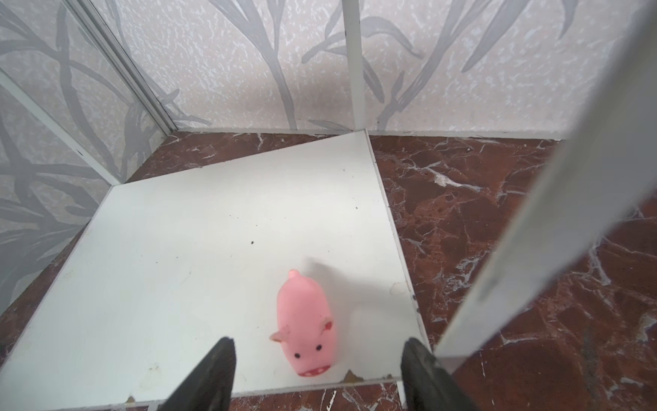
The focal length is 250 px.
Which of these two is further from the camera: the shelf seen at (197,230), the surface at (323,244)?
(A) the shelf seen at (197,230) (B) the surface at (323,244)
(A) the shelf seen at (197,230)
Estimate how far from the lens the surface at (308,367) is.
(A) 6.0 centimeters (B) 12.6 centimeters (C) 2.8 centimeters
(B) 12.6 centimeters
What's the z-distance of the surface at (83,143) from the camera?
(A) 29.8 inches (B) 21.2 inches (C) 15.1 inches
(B) 21.2 inches
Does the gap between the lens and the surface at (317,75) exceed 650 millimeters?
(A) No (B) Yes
(A) No
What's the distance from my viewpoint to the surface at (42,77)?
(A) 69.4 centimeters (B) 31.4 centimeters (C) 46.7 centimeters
(C) 46.7 centimeters
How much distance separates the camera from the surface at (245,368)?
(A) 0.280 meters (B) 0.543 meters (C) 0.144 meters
(C) 0.144 meters
